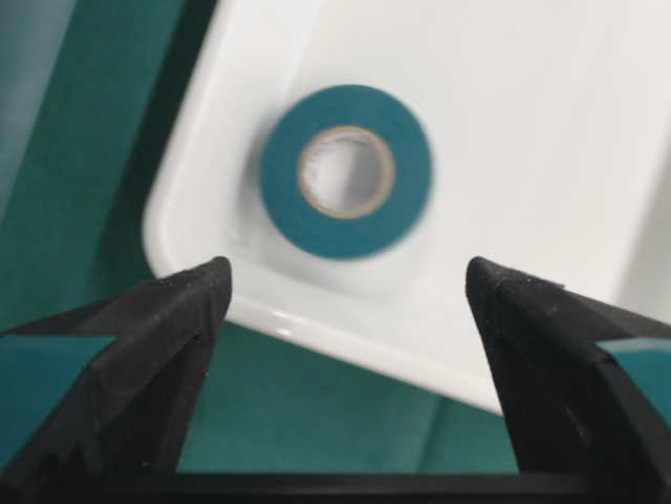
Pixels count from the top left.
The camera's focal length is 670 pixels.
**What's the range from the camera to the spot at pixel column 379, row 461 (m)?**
Approx. 0.275 meters

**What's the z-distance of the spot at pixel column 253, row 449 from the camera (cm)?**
Approx. 28.2 centimeters

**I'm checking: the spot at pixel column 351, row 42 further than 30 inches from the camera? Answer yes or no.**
No

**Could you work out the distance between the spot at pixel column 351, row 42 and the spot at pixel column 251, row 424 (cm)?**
Approx. 16.9 centimeters

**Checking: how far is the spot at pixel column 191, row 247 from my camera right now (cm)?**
Approx. 26.5 centimeters

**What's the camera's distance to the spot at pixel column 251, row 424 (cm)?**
Approx. 28.3 centimeters

